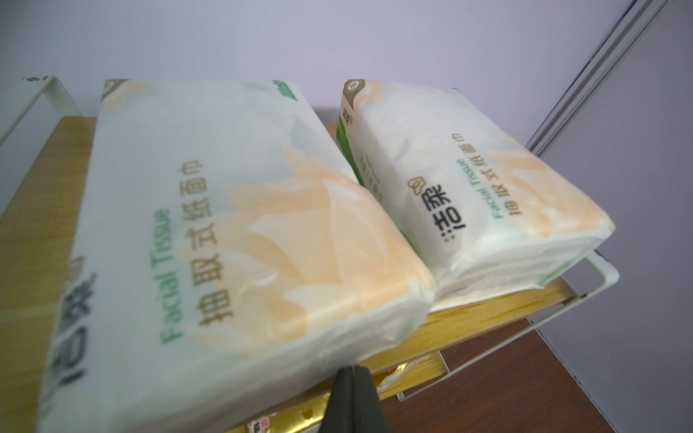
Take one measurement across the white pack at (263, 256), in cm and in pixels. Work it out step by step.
True span ≈ 9.2 cm
Edges: (71, 255), (418, 258)
Apparent span = sqrt((418 - 71)^2 + (258 - 255)^2) = 347 px
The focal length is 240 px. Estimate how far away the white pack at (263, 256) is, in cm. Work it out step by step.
Depth = focal length * true span / apparent span = 240 * 9.2 / 347 = 6.4 cm
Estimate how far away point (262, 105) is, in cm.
11.1
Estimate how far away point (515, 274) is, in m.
0.111
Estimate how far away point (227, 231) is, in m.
0.068
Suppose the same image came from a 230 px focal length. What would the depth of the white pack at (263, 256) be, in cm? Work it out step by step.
Depth = focal length * true span / apparent span = 230 * 9.2 / 347 = 6.1 cm
